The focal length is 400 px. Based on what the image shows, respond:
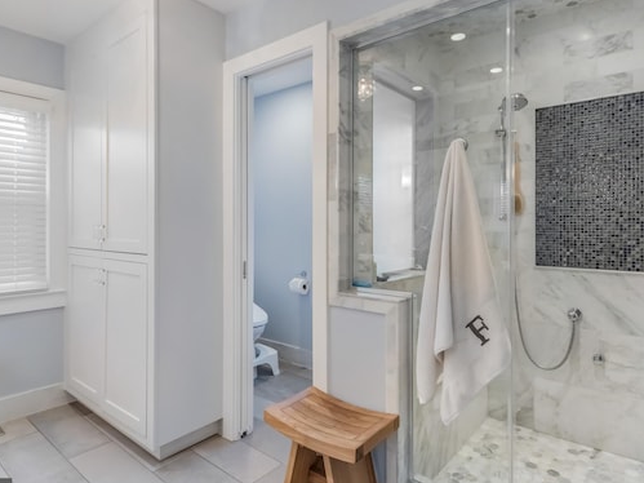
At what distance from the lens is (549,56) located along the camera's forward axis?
2.25 metres

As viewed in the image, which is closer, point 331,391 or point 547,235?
point 331,391

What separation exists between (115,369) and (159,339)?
49 cm

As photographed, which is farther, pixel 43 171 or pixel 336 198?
pixel 43 171

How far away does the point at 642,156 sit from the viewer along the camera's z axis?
6.52ft

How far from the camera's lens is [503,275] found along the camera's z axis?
5.38 ft

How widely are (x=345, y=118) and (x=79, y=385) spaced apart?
243cm

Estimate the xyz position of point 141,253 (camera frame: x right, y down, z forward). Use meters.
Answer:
(-0.95, 0.06, 2.13)

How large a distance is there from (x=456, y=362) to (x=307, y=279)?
6.61 feet

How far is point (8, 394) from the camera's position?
2.61m

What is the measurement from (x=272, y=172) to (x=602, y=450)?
310cm

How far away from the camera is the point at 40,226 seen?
2.77 metres

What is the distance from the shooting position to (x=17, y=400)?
2.63m

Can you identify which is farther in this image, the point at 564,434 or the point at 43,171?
the point at 43,171

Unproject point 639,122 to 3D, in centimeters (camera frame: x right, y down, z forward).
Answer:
(166, -62, 199)

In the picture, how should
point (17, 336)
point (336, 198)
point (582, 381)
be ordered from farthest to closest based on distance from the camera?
point (17, 336) → point (582, 381) → point (336, 198)

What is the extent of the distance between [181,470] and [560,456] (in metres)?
2.00

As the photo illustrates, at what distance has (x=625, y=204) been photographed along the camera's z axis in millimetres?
2047

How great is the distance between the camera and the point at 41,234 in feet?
9.12

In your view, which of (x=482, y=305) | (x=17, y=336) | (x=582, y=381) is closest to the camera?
(x=482, y=305)

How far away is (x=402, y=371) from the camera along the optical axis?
1663 millimetres

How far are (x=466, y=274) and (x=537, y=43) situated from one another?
1.66m

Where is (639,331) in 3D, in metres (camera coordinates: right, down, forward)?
(1.67, 0.47, 2.03)
